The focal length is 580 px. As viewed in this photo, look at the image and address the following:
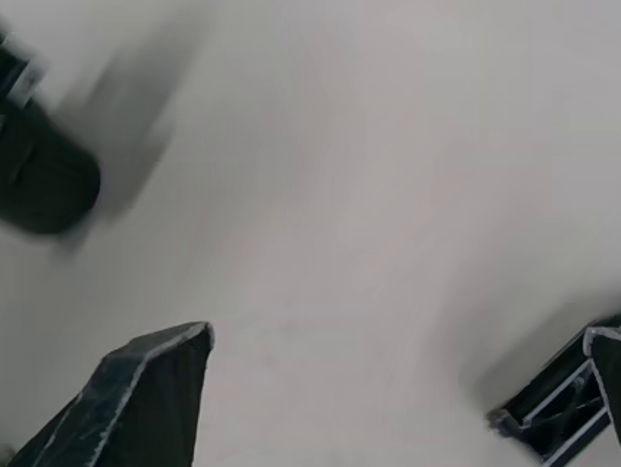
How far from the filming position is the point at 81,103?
0.26m

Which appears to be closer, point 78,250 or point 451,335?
point 451,335

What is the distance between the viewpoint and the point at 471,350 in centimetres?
18.5

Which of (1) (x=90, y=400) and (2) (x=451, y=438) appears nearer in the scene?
(1) (x=90, y=400)

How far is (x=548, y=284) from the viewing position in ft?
0.61

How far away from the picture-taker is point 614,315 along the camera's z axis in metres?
0.18

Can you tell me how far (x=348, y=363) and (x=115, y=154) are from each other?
0.434ft

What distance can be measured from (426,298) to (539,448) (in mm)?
60

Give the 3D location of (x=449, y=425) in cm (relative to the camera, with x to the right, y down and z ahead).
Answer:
(4.5, 6.2, 17.9)

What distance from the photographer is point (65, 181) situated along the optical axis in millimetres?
236

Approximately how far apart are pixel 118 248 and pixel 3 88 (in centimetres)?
6.7

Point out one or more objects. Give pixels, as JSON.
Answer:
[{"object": "small black wedge", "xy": [577, 381]}]

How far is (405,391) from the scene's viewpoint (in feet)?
0.61

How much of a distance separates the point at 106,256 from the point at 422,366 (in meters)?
0.13

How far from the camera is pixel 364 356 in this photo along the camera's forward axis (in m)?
0.19

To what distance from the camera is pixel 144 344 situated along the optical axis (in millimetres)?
84

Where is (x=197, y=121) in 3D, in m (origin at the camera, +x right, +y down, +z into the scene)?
(-0.046, -0.046, 0.245)

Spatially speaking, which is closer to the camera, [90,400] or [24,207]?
[90,400]
